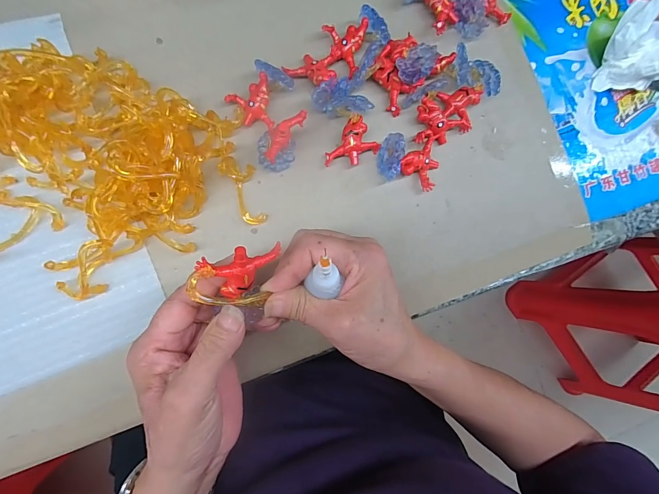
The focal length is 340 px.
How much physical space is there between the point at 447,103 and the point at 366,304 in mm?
208

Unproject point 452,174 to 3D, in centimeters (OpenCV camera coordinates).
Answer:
(11.2, -6.6, 30.8)

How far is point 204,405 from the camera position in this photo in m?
0.191

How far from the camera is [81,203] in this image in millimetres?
248

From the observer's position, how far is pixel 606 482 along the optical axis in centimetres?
25.2

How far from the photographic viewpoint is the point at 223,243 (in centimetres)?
27.9

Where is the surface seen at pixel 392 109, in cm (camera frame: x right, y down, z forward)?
(5.5, -12.1, 29.9)

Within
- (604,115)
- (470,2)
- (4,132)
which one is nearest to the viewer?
(4,132)

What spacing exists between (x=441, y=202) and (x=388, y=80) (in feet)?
0.378

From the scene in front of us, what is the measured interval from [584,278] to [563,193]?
0.925 meters

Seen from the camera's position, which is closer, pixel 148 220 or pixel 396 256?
pixel 148 220

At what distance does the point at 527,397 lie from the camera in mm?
289

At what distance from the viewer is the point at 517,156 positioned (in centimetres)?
31.7

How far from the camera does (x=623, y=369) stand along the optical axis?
1.031 meters

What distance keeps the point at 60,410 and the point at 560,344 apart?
1135mm

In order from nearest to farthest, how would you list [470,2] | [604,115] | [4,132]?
1. [4,132]
2. [470,2]
3. [604,115]

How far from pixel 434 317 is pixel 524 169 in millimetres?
790

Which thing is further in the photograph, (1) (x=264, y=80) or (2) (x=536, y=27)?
(2) (x=536, y=27)

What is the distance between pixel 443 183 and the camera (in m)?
0.305

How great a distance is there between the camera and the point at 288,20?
30.5 cm

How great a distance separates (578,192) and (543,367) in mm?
925

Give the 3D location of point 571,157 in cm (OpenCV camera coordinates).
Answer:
(23.1, -8.5, 32.3)

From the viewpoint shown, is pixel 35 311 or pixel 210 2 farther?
pixel 210 2
